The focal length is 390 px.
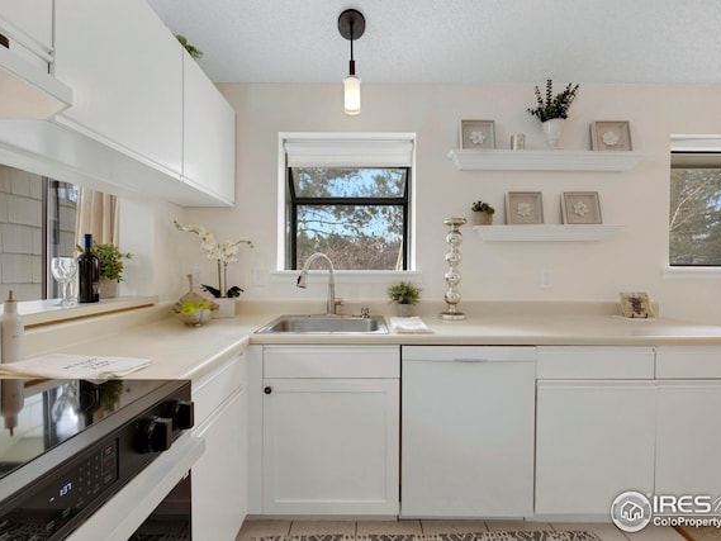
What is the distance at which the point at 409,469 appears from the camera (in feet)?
5.37

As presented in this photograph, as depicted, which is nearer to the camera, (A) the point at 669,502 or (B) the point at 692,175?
(A) the point at 669,502

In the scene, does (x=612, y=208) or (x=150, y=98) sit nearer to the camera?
(x=150, y=98)

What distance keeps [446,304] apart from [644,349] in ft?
3.09

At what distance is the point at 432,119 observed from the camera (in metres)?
2.27

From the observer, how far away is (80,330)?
4.59 ft

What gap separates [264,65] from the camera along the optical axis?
83.6 inches

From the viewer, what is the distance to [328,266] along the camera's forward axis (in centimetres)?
226

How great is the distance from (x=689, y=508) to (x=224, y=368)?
6.65 ft

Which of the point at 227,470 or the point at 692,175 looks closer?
the point at 227,470

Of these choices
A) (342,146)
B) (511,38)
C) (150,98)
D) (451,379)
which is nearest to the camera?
(150,98)

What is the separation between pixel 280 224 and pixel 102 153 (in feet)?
3.81

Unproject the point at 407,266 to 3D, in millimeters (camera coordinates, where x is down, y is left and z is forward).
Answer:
(-24, -300, 2472)

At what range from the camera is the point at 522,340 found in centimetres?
161

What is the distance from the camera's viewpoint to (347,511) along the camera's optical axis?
1647mm

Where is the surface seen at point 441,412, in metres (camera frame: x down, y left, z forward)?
(0.59, -0.34, 1.62)

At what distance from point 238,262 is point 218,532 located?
54.2 inches

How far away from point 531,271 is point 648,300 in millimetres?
625

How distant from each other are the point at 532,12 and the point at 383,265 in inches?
59.4

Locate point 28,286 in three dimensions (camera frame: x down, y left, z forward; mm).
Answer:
(74, 1488, 1738)

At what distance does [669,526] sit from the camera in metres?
1.70

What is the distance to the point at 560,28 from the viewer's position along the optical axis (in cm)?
190

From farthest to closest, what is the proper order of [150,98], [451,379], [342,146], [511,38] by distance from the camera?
[342,146] > [511,38] > [451,379] > [150,98]
